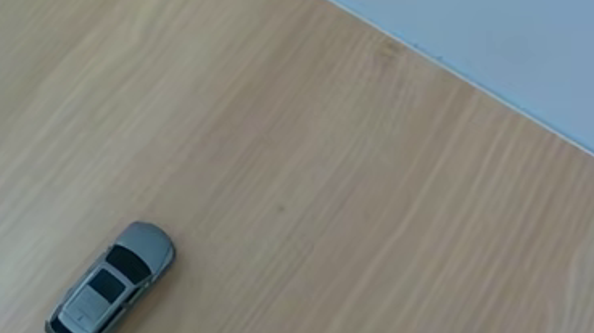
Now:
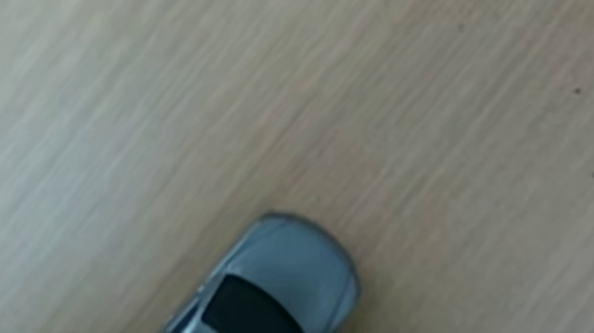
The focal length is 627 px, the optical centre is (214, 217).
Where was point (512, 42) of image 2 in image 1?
[244, 155]
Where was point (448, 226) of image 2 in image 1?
[217, 232]
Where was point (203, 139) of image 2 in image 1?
[107, 195]
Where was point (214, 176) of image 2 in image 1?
[112, 211]
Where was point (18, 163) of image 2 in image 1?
[15, 206]
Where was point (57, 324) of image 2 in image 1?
[33, 281]
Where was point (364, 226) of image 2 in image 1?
[180, 232]
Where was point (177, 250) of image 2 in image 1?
[94, 245]
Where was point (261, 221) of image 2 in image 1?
[132, 224]
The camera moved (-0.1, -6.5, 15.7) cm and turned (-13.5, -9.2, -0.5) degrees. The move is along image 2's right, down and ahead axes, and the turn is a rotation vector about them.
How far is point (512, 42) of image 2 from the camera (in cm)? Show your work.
Match in image 1: (244, 155)
Lens distortion: small
Corrected for the turn = (244, 155) rotated by (13.5, 9.2, 0.5) degrees = (353, -3)
Parallax in x = 353 − 512 = -159 px
Pixels from centre = 353 − 214 = 139 px
Depth = (focal length × move right − pixels from centre × move ahead) ÷ parallax = (627 × (-0.1) − 139 × 15.7) ÷ (-159) = (-62.7 − 2182.3) ÷ (-159) = -2245 ÷ (-159) = 14.1 cm
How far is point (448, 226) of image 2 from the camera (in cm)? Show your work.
Match in image 1: (217, 232)
Lens distortion: small
Corrected for the turn = (217, 232) rotated by (13.5, 9.2, 0.5) degrees = (321, 82)
Parallax in y = 82 − 226 = -144 px
Pixels from centre = 82 − 217 = -135 px
Depth = (focal length × move down − pixels from centre × move ahead) ÷ parallax = (627 × (-6.5) − (-135) × 15.7) ÷ (-144) = (-4075.5 − (-2119.5)) ÷ (-144) = -1956 ÷ (-144) = 13.6 cm
